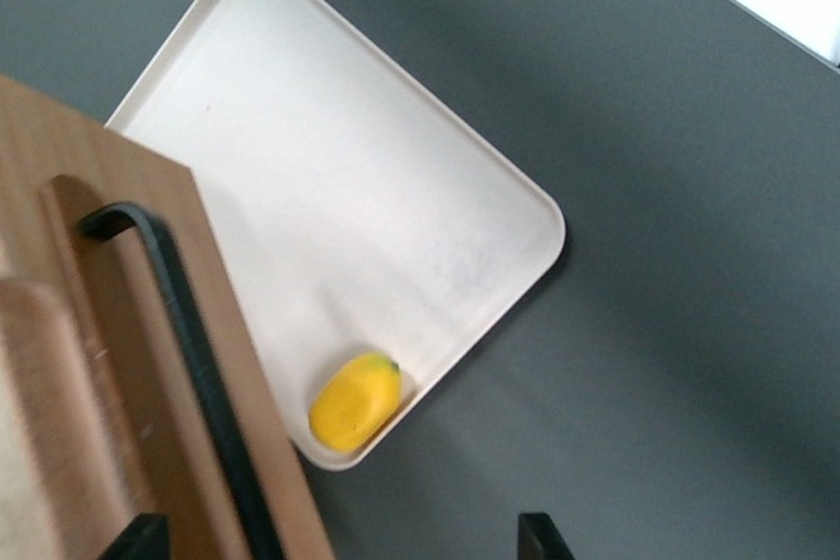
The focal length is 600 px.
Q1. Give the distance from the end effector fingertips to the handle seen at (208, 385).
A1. 7.1 cm.

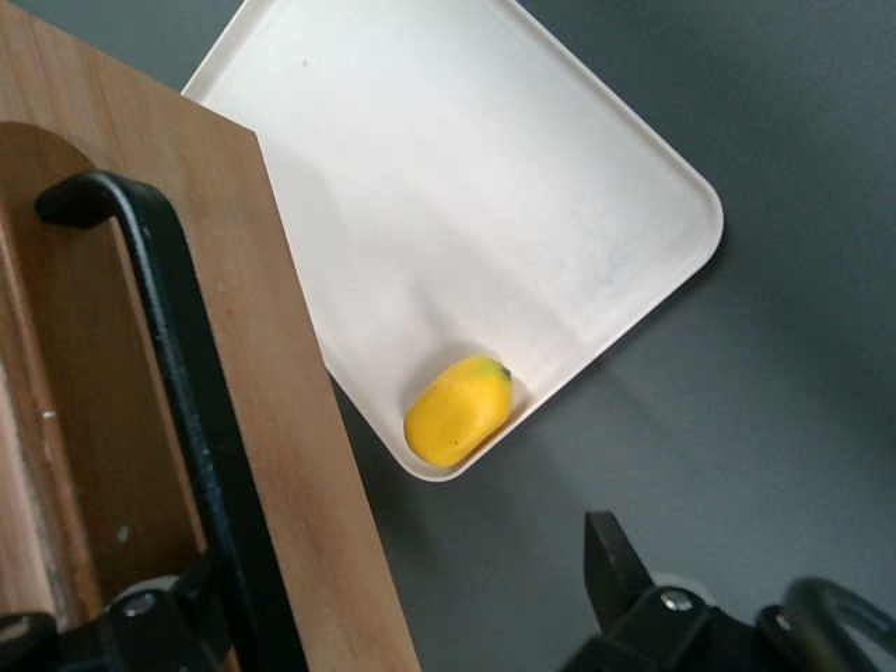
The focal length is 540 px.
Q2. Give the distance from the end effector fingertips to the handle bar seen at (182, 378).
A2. 7.7 cm.

